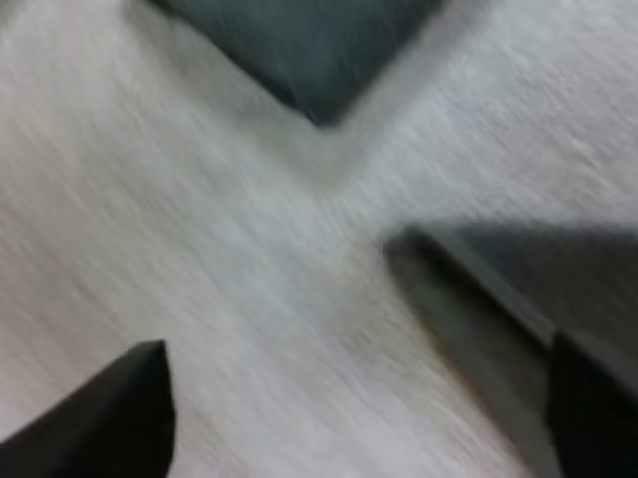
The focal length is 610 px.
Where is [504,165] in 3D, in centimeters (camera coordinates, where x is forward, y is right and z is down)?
(23.1, 6.8, -3.1)

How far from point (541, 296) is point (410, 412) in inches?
2.57

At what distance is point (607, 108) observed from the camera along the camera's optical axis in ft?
0.732

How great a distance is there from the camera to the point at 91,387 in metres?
0.087

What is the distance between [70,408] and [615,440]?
0.075 meters

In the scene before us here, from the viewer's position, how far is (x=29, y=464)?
0.069 m

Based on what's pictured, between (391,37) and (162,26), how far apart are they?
11.4 cm

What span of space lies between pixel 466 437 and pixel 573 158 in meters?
0.110

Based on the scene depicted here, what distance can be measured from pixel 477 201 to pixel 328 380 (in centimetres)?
9.1

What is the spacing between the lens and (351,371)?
0.239 meters

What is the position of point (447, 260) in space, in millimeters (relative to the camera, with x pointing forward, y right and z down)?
(233, 46, 5)

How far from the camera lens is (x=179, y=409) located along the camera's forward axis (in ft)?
0.845

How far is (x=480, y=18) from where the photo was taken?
24.0 cm

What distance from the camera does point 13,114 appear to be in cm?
30.1

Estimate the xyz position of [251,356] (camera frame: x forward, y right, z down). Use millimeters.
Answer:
(251, -31, 45)

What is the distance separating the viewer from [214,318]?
0.258 m

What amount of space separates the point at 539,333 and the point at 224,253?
130mm

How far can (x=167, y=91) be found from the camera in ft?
0.911
